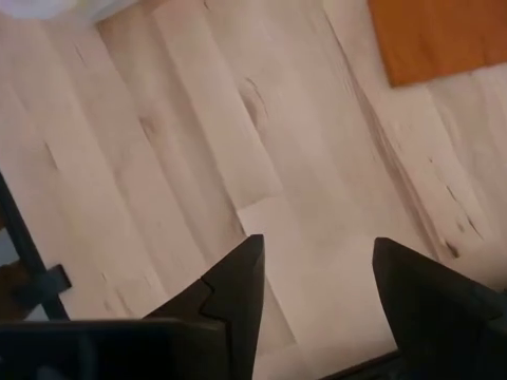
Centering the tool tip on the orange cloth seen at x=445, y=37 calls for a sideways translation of 0.12 meters to the right.
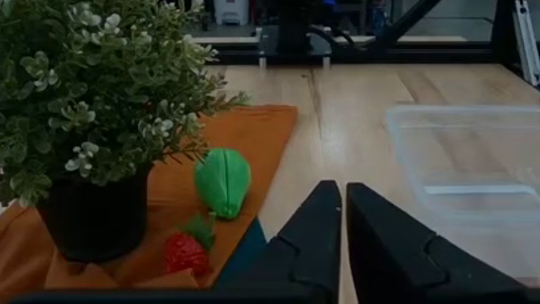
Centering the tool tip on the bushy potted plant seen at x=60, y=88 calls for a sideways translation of 0.13 meters to the left.
